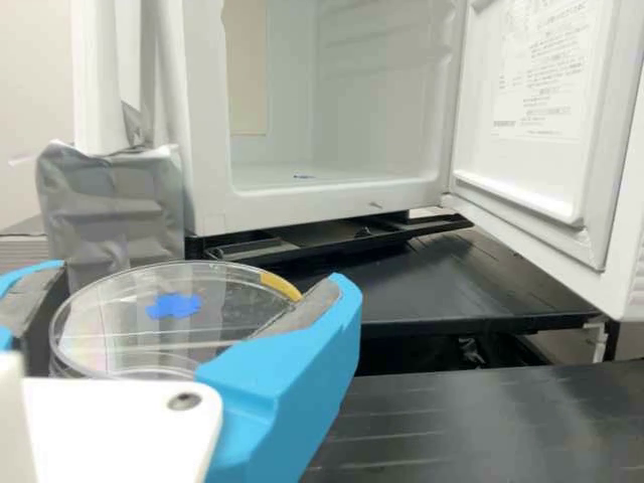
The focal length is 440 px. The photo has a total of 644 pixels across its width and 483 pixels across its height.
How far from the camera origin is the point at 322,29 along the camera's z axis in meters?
0.675

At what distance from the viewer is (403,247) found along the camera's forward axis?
1.598ft

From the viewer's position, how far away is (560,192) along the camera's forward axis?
28.2cm

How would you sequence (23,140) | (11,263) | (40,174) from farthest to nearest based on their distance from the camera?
(23,140) → (11,263) → (40,174)

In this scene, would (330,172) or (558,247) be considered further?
(330,172)

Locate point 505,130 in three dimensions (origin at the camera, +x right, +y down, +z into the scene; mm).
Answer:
(152, -94, 373)

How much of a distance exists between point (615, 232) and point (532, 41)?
0.176 meters

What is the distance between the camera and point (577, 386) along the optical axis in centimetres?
22.5

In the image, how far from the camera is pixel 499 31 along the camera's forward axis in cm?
39.1

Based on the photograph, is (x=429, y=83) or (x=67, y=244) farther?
(x=429, y=83)

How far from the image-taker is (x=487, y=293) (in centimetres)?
35.6

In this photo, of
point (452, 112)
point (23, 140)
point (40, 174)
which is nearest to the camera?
point (40, 174)

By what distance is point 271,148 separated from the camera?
2.313 ft

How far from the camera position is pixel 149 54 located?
0.400 m

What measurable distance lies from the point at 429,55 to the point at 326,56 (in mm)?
209

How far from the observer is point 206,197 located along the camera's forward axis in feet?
1.206

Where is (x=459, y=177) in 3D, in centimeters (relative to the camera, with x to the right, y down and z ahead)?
(14.5, -6.9, 47.9)

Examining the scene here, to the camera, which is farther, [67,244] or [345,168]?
[345,168]

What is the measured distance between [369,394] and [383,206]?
299 mm

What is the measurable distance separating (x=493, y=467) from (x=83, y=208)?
0.989ft

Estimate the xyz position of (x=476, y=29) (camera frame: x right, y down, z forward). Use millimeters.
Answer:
(153, -215, 450)

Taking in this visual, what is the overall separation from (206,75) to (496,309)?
11.22 inches

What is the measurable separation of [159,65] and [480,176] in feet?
1.030
